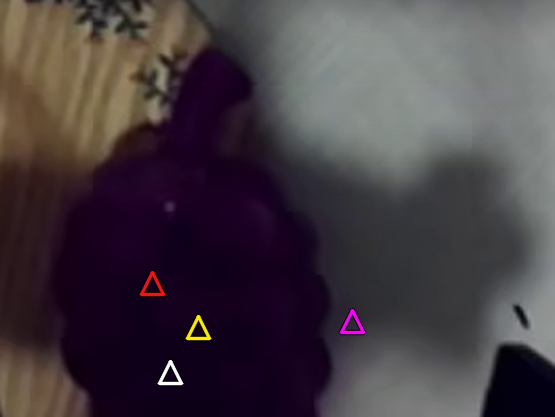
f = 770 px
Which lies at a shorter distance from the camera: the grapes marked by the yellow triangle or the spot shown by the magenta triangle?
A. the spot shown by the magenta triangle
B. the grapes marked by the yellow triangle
B
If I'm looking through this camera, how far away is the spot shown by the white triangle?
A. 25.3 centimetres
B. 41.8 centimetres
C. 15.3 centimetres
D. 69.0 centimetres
C
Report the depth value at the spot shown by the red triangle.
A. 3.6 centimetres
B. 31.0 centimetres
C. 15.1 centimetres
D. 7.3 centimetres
C
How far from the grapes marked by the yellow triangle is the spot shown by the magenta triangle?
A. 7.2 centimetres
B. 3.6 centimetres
A
